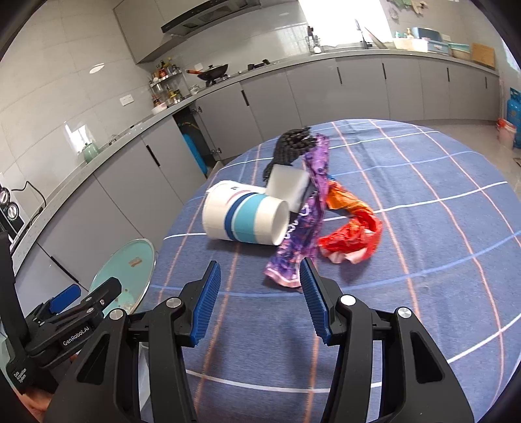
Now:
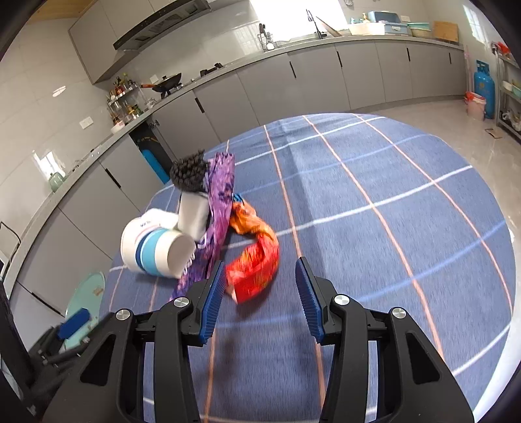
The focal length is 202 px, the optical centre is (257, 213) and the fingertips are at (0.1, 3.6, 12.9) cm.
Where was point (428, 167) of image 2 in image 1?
[476, 178]
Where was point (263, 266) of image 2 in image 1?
[372, 237]
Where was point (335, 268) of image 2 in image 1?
[421, 243]
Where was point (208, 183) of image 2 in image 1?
[306, 159]
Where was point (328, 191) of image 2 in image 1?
[405, 184]
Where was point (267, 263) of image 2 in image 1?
[374, 234]
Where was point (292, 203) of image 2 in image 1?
[376, 190]
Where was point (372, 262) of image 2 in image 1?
[446, 240]
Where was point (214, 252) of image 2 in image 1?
[317, 221]
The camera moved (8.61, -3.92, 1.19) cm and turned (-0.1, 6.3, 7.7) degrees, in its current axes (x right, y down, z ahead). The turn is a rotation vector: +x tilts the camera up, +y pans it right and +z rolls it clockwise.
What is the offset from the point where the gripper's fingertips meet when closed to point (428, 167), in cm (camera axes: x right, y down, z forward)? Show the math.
In image 1: (476, 178)
Lens distortion: too large to triangulate
Depth by eye: about 18.3 cm
Right of the camera: about 21.8 cm
Down from the camera: about -5.9 cm
Offset = (right, down, depth) - fingertips = (21.8, -5.9, 18.3) - (0.1, 3.6, 12.9) = (21.7, -9.5, 5.4) cm
Between the fingers? no
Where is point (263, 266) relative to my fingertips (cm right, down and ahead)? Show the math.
In image 1: (372, 237)
Lens distortion: too large to triangulate
Depth by eye: about 15.5 cm
Right of the camera = (x - centre x) * depth / focal length = (263 - 257) * 15.5 / 202 = 0.5 cm
Down from the camera = (y - centre y) * depth / focal length = (266 - 213) * 15.5 / 202 = 4.1 cm
Offset = (right, down, depth) - fingertips = (0.5, 4.1, 15.5) - (0.1, 3.6, 12.9) = (0.4, 0.5, 2.6) cm
Between the fingers? no
